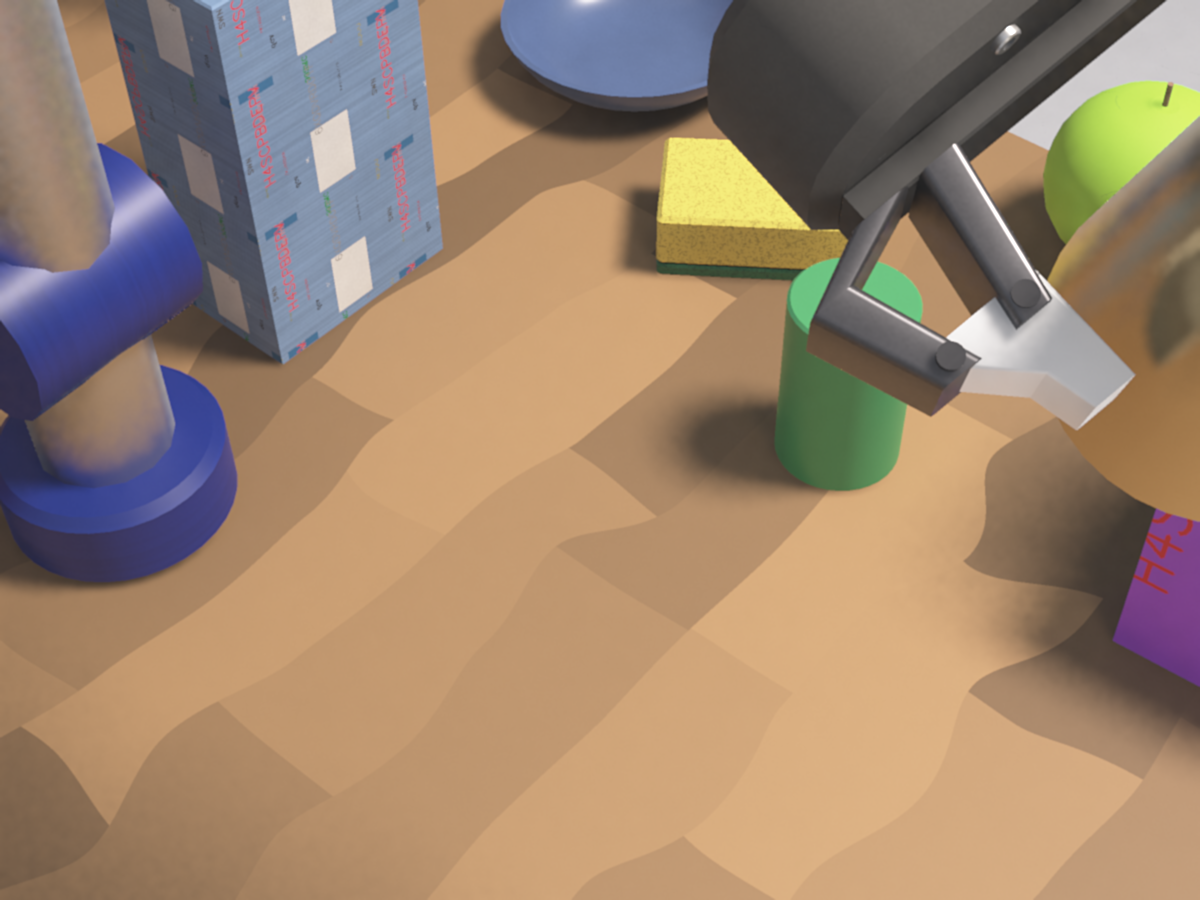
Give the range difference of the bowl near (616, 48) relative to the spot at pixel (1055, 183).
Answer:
13.3 cm farther.
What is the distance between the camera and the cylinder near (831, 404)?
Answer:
The camera is 64.0 cm from the cylinder near (831, 404).
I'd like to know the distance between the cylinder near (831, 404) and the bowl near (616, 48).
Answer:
They're about 29.1 cm apart.
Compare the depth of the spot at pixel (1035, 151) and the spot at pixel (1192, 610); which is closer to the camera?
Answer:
the spot at pixel (1192, 610)
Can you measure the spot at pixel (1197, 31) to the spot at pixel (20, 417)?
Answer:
Around 217.3 cm.
